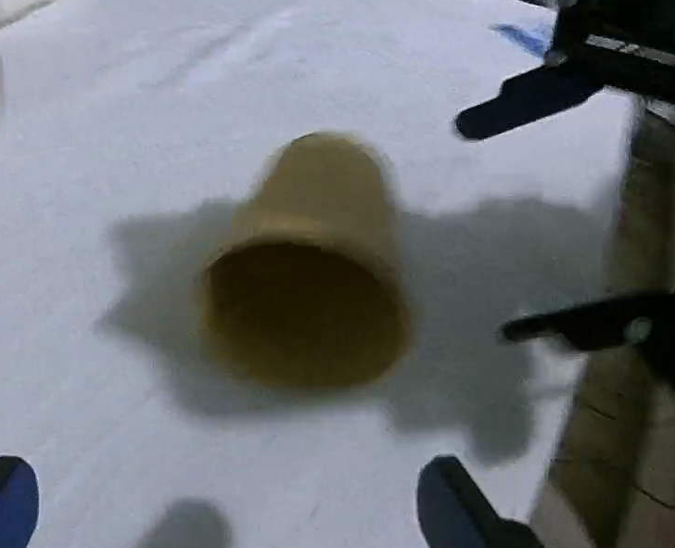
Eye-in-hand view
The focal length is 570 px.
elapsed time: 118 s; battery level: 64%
Operator: So is the point at (267, 323) further from the camera than 500 mm, would you say? (yes/no)
Robot: No
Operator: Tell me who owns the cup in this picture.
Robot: Can't tell from the photo.
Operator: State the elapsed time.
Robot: The elapsed time is 118 s.
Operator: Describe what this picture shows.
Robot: A tan cup lies on its side on a white surface, with its open end facing the camera and dark gripper fingers around the edges.
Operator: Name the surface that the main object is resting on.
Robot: A white cloth-like surface.
